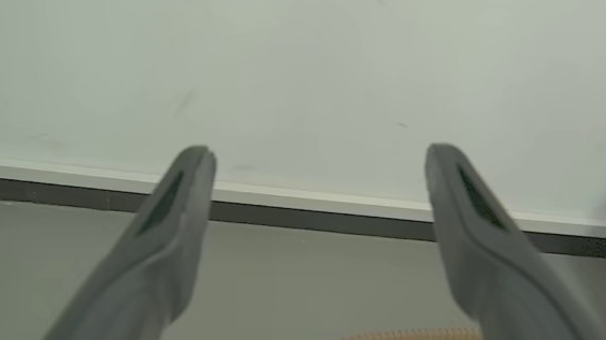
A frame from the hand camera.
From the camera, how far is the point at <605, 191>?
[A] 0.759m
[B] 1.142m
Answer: [A]
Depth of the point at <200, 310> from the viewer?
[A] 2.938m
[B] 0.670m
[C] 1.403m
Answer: [B]
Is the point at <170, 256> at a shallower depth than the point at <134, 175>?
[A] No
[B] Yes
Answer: [B]
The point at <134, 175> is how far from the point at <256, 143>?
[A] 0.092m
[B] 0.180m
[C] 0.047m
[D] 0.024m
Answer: [B]
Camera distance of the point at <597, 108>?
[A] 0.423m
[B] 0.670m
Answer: [B]
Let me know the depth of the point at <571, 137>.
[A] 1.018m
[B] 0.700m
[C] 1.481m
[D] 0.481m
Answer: [B]
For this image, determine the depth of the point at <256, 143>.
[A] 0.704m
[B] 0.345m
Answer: [A]
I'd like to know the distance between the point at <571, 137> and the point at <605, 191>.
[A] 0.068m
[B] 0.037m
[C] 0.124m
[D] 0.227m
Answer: [C]
